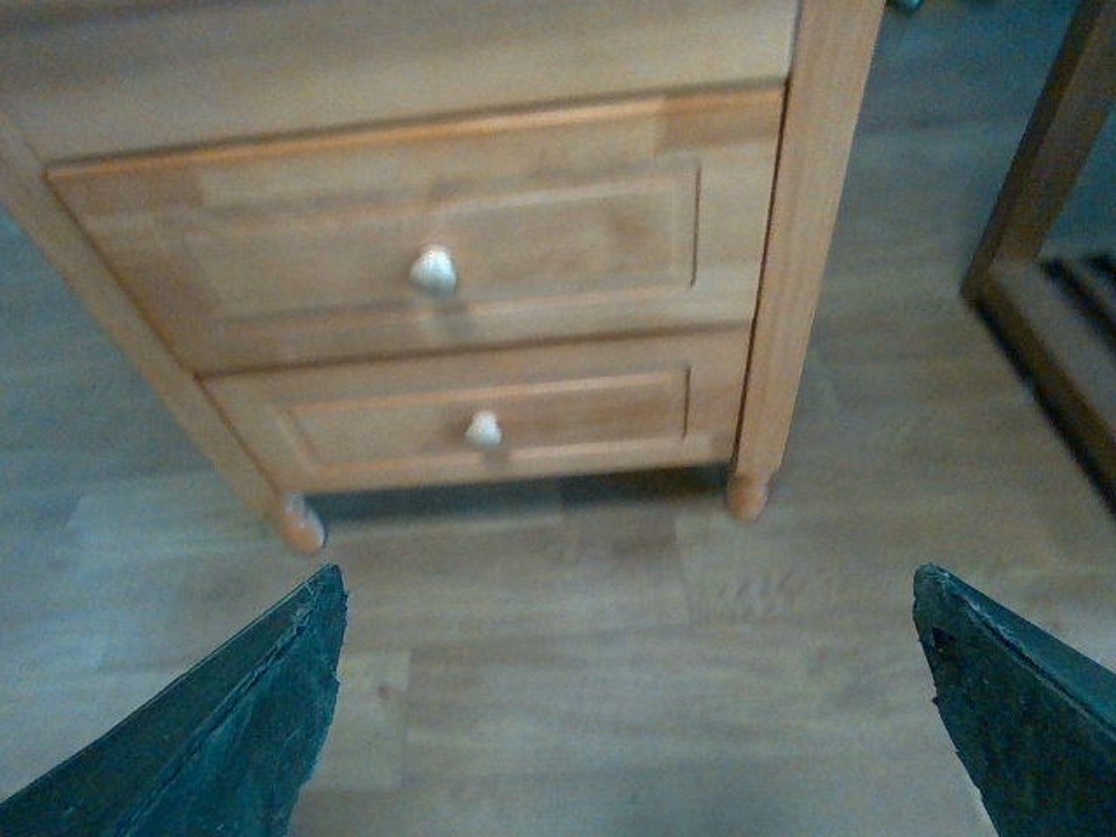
**Question:** Any idea how wide the round pale knob at (431,271) is?
A. 3.7 inches B. 1.9 inches C. 7.2 inches D. 1.0 inches
**Answer:** D

**Question:** Nearer to camera: the round pale knob at (431,271), or the drawer at (611,405)?
A. the round pale knob B. the drawer
**Answer:** A

